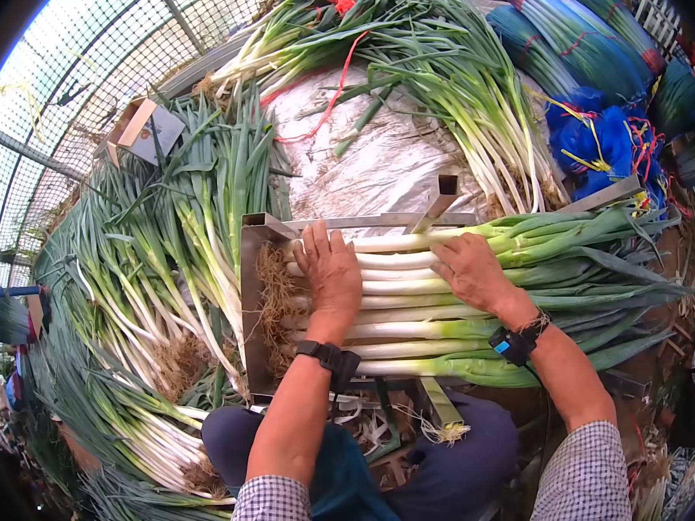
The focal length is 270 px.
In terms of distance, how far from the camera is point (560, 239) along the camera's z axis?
1.121 ft

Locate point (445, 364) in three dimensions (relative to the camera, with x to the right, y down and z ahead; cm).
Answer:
(16.4, 17.4, 40.2)

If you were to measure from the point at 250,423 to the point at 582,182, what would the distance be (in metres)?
1.12

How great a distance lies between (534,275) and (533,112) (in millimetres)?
763

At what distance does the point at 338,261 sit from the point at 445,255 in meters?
0.17

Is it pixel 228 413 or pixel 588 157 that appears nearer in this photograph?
pixel 228 413

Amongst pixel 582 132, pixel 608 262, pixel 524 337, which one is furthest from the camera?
pixel 582 132

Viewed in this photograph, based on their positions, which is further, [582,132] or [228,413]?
[582,132]

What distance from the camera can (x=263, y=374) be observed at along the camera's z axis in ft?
1.32

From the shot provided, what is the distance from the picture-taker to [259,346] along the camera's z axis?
39.9cm

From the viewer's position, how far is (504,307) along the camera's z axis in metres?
0.31

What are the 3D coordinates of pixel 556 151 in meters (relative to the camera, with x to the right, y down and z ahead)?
(0.730, -0.398, 0.672)

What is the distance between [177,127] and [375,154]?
683 mm

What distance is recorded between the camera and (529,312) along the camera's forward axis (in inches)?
11.71

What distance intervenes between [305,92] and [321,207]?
1.549 feet

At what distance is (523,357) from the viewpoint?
311mm

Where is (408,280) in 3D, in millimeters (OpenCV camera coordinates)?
(98, 32, 421)

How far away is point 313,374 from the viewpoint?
32.5 centimetres

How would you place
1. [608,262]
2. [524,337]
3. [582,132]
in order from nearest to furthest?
1. [524,337]
2. [608,262]
3. [582,132]

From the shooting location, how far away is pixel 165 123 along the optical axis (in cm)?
64.9

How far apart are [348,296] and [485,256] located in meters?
0.22

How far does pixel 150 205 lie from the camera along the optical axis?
2.340 ft

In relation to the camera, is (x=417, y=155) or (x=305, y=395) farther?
(x=417, y=155)
